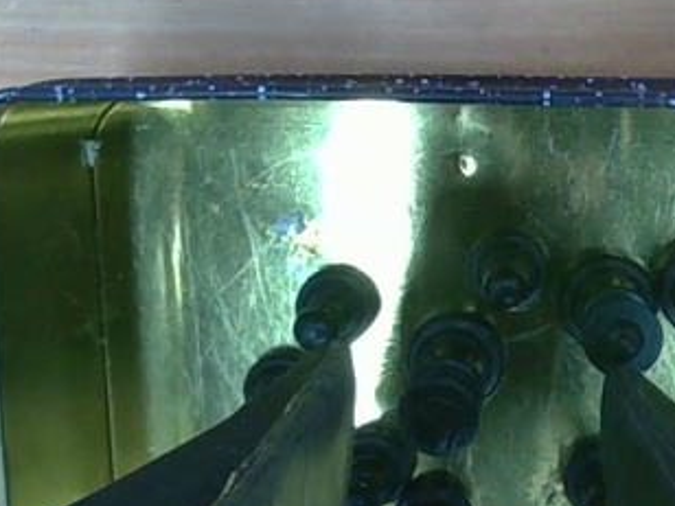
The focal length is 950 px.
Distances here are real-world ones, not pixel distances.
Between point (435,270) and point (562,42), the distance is 5.0 cm.
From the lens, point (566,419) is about 18.5 cm away.
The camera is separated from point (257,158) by 19.0 cm.
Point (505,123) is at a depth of 17.8 cm.
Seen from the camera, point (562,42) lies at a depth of 17.8 cm.
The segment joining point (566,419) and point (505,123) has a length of 6.0 cm.
